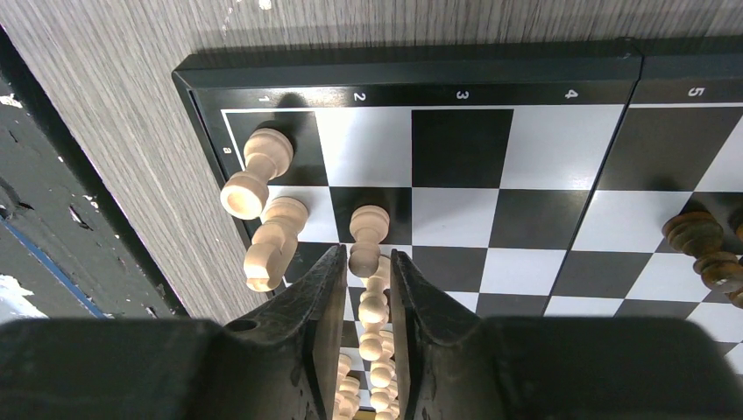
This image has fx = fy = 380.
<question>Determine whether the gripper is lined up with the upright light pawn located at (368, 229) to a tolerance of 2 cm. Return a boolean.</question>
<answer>true</answer>
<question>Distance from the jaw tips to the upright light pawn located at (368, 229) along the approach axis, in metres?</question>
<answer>Approx. 0.006 m.</answer>
